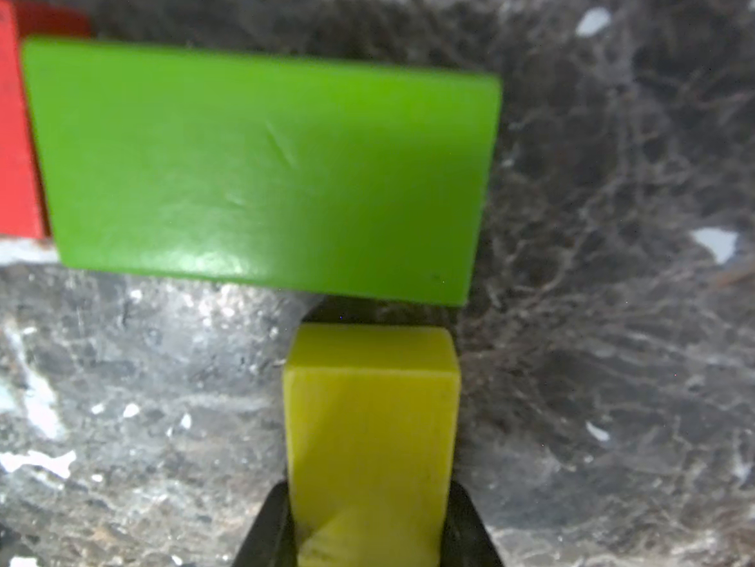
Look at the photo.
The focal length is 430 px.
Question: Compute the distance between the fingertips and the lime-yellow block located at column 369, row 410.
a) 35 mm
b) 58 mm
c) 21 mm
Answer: a

